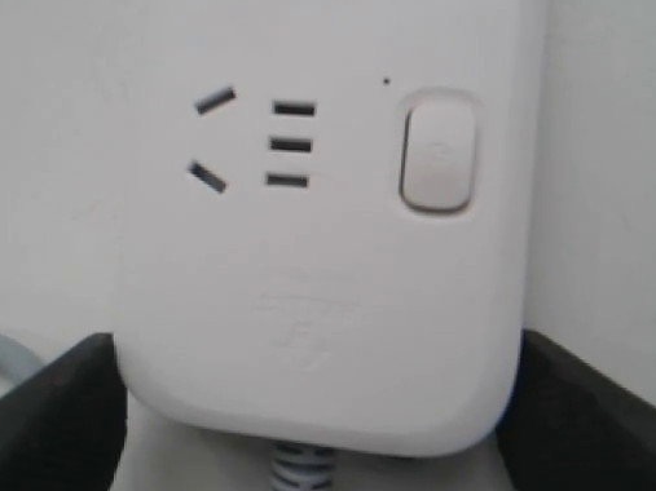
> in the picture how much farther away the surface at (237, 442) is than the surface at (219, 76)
0.029 metres
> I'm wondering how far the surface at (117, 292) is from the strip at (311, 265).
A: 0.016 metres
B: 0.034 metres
B
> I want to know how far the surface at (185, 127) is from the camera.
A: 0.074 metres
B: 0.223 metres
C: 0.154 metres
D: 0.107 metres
D
